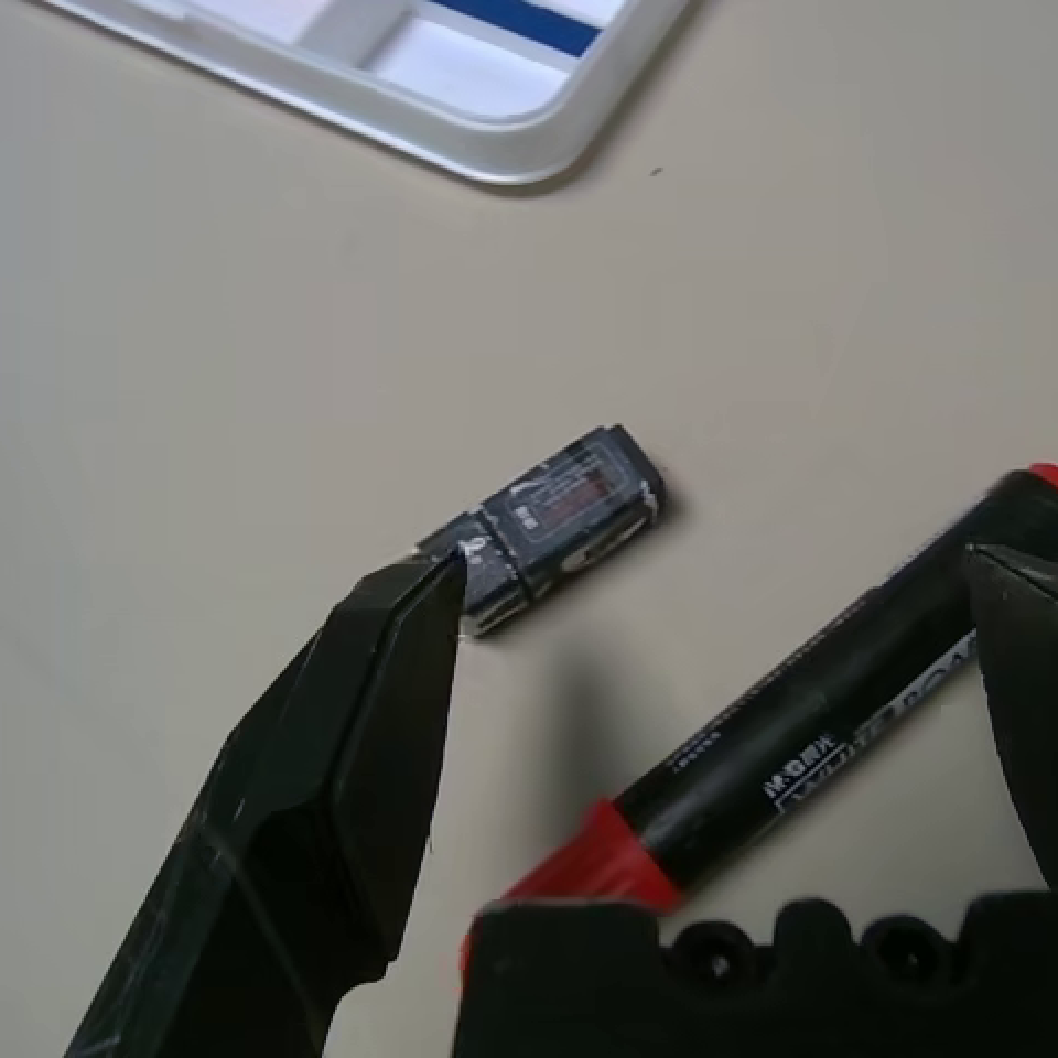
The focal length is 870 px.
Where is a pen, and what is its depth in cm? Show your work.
Location: (836, 704)
Endpoints: (776, 668), (850, 761)
Span in the image = √((850 - 776)² + (761 - 668)²) = 119 px
Physical span ≈ 1.8 cm
Depth = focal length · physical span / span in the image = 870 · 1.8 / 119 = 13.2 cm
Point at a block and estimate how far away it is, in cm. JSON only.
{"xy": [560, 512], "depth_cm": 14.8}
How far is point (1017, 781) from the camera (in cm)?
10.4
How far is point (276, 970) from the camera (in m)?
0.073
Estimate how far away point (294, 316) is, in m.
0.173
